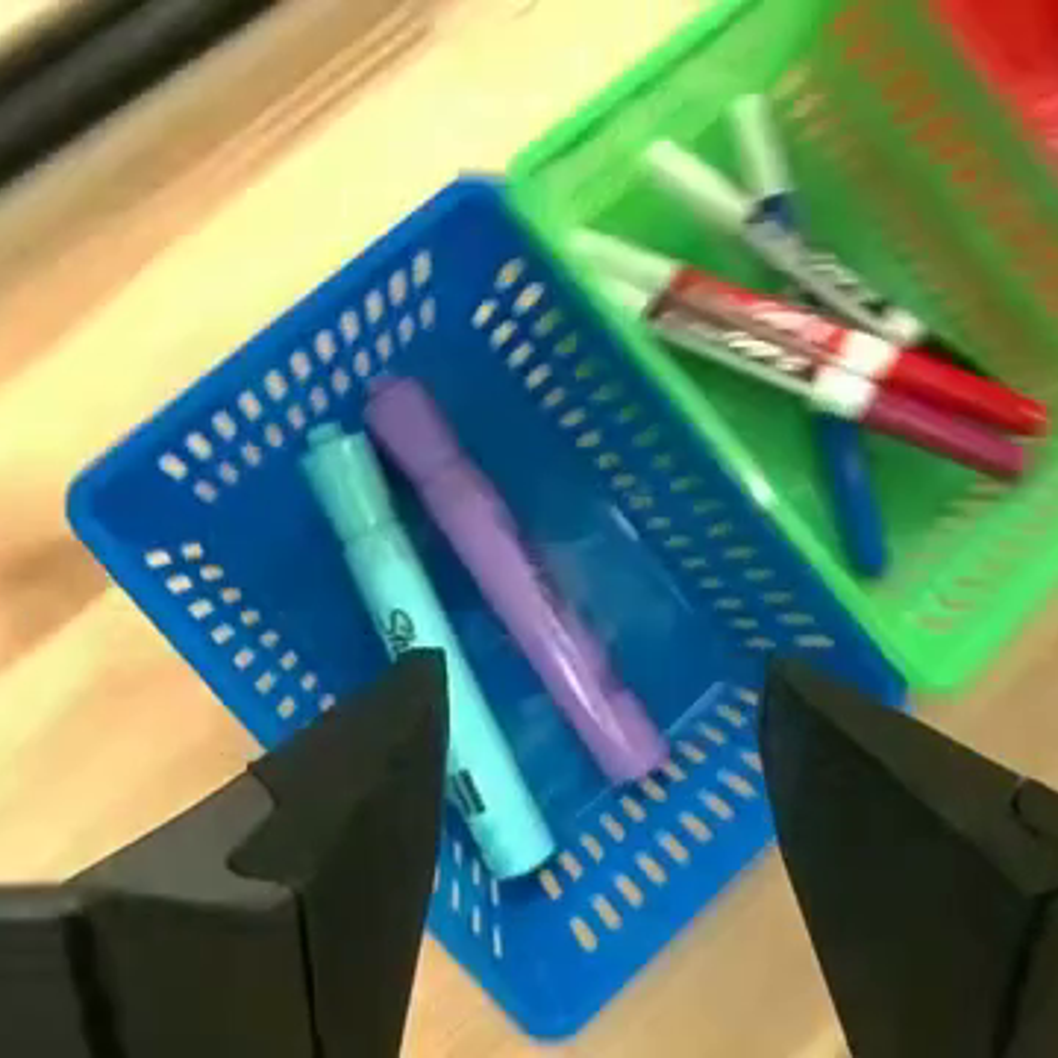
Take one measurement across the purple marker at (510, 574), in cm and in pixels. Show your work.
Physical size ≈ 11.9 cm
Edge pixels: (376, 382), (648, 772)
Size in pixels = √((648 − 376)² + (772 − 382)²) = 475 px
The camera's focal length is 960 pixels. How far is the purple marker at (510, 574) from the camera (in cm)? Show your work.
Distance from the camera = focal length × physical size ÷ size in pixels = 960 × 11.9 ÷ 475 = 24.1 cm
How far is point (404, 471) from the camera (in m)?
0.241
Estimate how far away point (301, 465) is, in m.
0.242
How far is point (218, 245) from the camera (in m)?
0.248
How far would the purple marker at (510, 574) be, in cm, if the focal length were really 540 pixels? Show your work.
Distance from the camera = focal length × physical size ÷ size in pixels = 540 × 11.9 ÷ 475 = 13.5 cm
